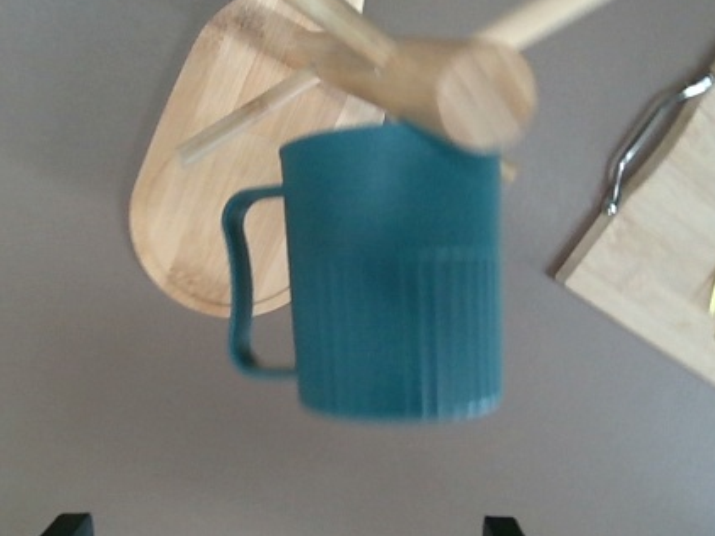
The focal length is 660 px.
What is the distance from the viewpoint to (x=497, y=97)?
0.155m

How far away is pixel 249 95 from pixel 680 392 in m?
0.452

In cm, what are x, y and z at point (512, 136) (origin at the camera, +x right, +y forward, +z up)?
(3.6, 15.8, 3.1)

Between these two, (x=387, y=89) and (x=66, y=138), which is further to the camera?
(x=66, y=138)

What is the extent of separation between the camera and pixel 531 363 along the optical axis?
54.2cm

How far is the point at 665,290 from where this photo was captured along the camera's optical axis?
526 mm

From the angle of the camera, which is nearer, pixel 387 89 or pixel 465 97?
pixel 465 97

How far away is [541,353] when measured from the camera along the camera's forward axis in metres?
0.541

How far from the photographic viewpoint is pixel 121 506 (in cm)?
50.1

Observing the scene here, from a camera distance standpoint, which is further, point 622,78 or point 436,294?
point 622,78

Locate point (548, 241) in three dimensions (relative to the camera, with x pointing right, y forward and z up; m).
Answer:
(0.144, 0.507, 0.019)

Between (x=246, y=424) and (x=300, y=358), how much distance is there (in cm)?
31.5

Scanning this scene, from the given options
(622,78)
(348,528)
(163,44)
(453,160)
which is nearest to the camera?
(453,160)

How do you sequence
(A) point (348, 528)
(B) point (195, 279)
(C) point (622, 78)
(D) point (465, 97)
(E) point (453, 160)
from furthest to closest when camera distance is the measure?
1. (A) point (348, 528)
2. (C) point (622, 78)
3. (B) point (195, 279)
4. (E) point (453, 160)
5. (D) point (465, 97)

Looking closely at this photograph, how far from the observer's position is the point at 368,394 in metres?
0.189

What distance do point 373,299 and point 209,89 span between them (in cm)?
26.6

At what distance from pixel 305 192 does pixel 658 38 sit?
1.246 ft

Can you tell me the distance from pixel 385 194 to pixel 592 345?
0.420m

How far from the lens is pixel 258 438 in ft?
1.668

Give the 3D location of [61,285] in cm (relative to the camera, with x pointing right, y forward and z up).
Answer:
(-20.0, 43.4, -1.2)

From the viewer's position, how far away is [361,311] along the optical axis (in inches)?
7.40

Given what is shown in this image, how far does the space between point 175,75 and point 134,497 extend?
1.052ft

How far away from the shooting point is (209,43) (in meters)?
0.398
